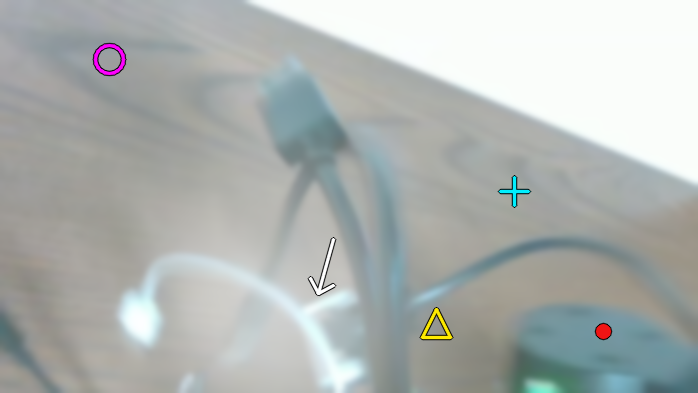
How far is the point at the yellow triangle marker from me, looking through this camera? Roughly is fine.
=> ~43 centimeters.
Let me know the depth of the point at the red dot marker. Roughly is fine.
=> ~17 centimeters.
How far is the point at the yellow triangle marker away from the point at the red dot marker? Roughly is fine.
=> ~27 centimeters.
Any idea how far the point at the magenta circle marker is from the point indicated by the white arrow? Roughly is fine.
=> ~21 centimeters.
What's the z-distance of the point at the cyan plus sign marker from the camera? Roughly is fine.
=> ~55 centimeters.
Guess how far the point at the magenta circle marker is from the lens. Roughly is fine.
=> ~38 centimeters.
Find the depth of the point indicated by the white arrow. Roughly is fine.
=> ~39 centimeters.
